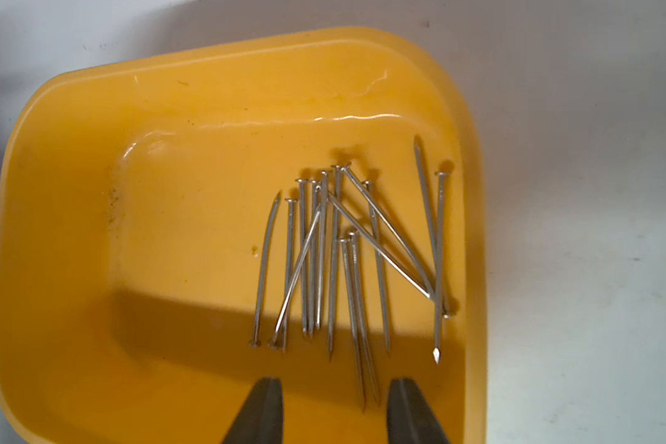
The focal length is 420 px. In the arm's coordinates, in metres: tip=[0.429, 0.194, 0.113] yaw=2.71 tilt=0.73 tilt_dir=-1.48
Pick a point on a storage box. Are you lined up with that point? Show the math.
Storage box: pixel (58, 245)
Going straight down, the gripper lands at: (426, 318)
Error right in the picture ≈ -0.202 m
Error up in the picture ≈ 0.027 m
Picture right, in the arm's axes = (cos(yaw), sin(yaw)) = (cos(2.71), sin(2.71)) = (-0.908, 0.418)
Picture up, in the arm's axes = (-sin(yaw), cos(yaw)) = (-0.418, -0.908)
Move = error right × picture right + error up × picture up = -0.202 × (-0.908, 0.418) + 0.027 × (-0.418, -0.908) = (0.172, -0.109) m
Goal = tip + move = (0.429, 0.194) + (0.172, -0.109) = (0.601, 0.085) m
Distance to move = √(0.172² + (-0.109)²) = 0.204 m
Lined up (within 0.02 m)? 0.204 ≥ 0.02, so no
